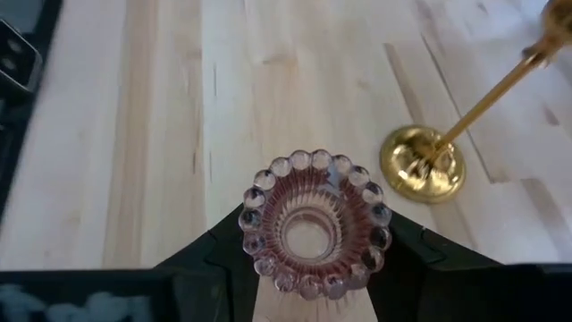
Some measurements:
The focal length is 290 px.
Prompt: Now find how far the point at (439, 181) is from the point at (55, 15). Report lengths in m.
Response: Approx. 0.385 m

Prompt: Now find how far the point at (447, 207) is from the point at (551, 199). Report lengths in m.
Response: Approx. 0.085 m

Prompt: Now find how far the point at (439, 199) is from the point at (46, 28). Report lengths in m.
Response: Approx. 0.382 m

Prompt: depth from camera for the point at (447, 207)
Report lengths in m.
Response: Approx. 0.217 m

Prompt: please estimate depth for the point at (439, 181)
Report lengths in m.
Response: Approx. 0.215 m

Prompt: is the point at (551, 199) closer than 0.09 m to the camera
(Y/N)
Response: N

Prompt: What's the z-distance of the point at (46, 28) from the camera (m)?
Response: Approx. 0.277 m

